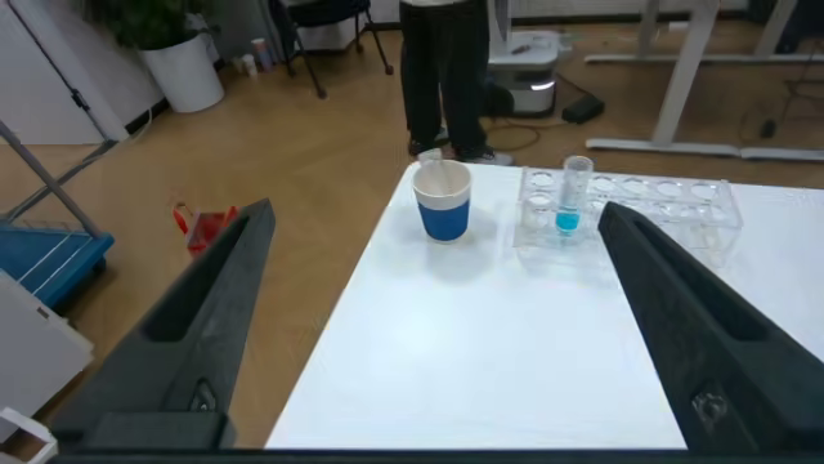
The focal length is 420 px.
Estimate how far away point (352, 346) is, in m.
0.472
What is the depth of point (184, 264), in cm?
163.9
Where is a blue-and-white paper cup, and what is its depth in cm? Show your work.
Position in the image: (442, 181)
Opposite edges: (442, 160), (442, 240)
Span in the image = 240 - 160 = 80 px
Actual span ≈ 10.5 cm
Distance = focal length × actual span / span in the image = 420 × 10.5 / 80 = 55.1 cm
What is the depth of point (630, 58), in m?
2.413
